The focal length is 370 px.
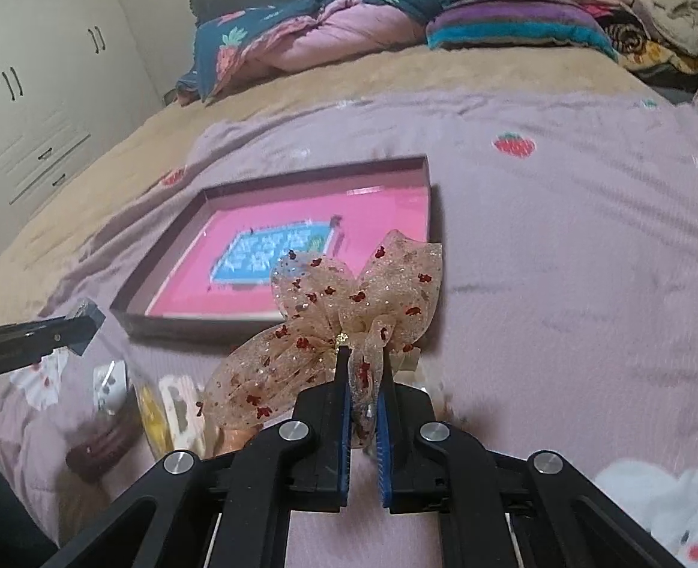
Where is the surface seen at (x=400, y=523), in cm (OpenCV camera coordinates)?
(2.7, 13.1, 17.0)

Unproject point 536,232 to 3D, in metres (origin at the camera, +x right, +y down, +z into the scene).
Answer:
(0.168, -0.045, 0.299)

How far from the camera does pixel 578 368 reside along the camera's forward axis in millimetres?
201

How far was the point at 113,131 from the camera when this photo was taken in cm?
209.8

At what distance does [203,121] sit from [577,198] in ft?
3.571

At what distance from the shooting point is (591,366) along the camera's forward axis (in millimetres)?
198

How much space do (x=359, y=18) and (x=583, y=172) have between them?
1.117 metres

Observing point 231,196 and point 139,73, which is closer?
point 231,196

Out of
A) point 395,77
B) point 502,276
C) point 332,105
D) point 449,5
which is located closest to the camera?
point 502,276

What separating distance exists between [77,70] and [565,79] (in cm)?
276.1

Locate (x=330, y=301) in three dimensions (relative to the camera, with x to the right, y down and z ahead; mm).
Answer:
(-8, 8, 161)

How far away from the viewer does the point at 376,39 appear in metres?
1.108

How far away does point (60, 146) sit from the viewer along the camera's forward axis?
5.624 feet

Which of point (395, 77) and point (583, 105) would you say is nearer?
point (583, 105)

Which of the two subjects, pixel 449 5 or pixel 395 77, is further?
pixel 449 5

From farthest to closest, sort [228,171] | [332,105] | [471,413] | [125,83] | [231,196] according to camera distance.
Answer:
[125,83], [332,105], [228,171], [231,196], [471,413]

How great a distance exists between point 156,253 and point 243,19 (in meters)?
1.241

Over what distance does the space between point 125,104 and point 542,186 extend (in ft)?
9.487

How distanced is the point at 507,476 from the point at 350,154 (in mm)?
486

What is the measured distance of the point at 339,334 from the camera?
5.91 inches

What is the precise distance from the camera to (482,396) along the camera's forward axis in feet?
0.696

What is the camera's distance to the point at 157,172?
76.4cm

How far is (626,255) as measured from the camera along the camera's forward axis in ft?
0.815
